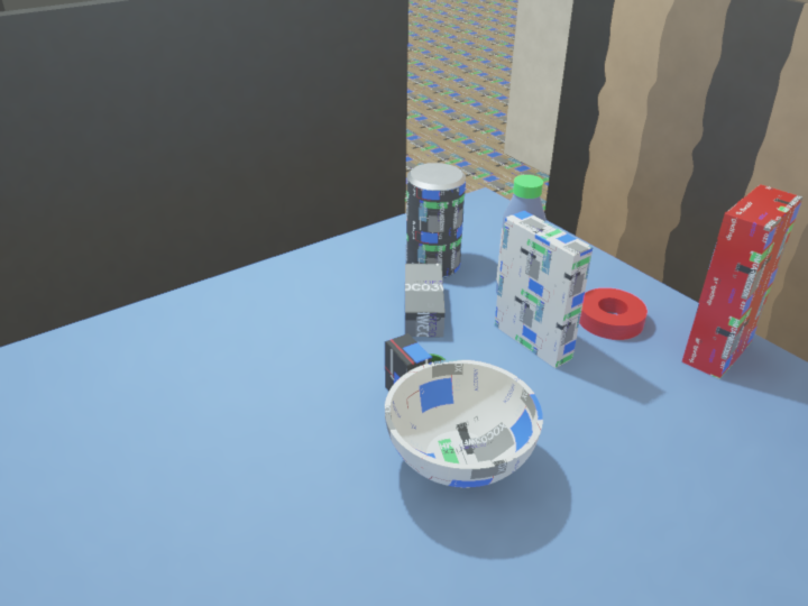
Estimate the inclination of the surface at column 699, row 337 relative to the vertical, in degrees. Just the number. 0
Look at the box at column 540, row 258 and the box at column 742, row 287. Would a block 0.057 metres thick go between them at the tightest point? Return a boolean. true
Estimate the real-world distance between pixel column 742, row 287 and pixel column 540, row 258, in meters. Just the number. 0.182
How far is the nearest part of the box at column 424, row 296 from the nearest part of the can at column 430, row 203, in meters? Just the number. 0.013
